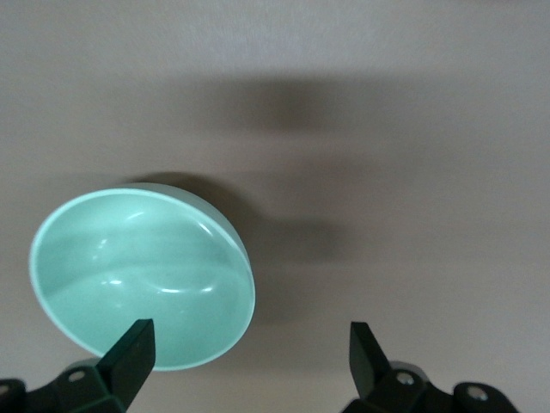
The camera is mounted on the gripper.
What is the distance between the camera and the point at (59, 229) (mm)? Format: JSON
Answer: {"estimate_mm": 199}
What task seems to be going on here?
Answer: The robot seems to be picking up or putting down a bowl.
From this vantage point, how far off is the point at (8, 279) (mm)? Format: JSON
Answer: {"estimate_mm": 269}
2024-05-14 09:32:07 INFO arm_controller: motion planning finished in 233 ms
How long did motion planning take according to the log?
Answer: 233 ms
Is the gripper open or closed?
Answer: The gripper is open, with a wide gap between its two black fingers.
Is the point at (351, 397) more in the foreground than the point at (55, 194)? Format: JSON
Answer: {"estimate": false}
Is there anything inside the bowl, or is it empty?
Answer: Empty
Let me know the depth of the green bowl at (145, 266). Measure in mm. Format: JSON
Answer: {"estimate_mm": 253}
